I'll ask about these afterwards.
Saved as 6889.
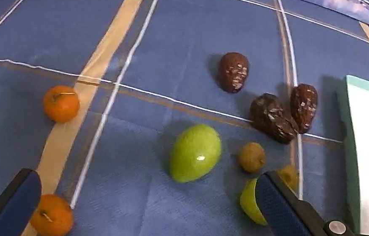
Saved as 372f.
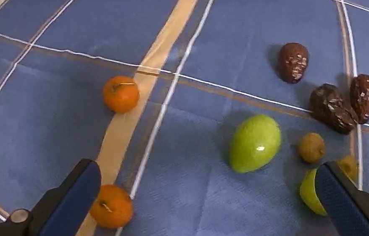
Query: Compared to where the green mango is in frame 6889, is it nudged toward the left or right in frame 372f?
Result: Right.
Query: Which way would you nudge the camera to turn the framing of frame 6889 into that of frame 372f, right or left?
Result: Left.
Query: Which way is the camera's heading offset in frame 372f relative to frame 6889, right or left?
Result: Left.
